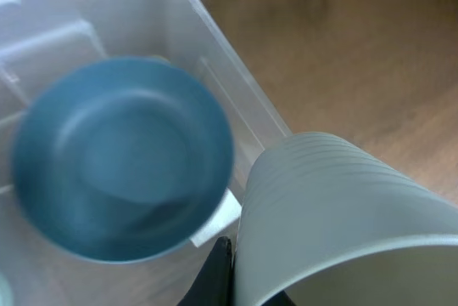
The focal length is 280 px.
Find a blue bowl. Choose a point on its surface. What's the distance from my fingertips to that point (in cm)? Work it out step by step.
Where the fingertips would meet: at (236, 251), depth ~ 9.5 cm
Blue bowl: at (122, 151), depth ~ 31.5 cm
Forward = object depth - fingertip depth = 31.5 - 9.5 = 22.0 cm
Right of the fingertips ~ -13.3 cm
Down from the fingertips ~ -3.6 cm
Total distance = sqrt(forward**2 + right**2 + down**2) = sqrt(22.0**2 + (-13.3)**2 + (-3.6)**2) = 26.0 cm
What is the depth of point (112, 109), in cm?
31.7
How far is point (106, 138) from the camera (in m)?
0.314
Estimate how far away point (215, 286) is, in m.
0.062
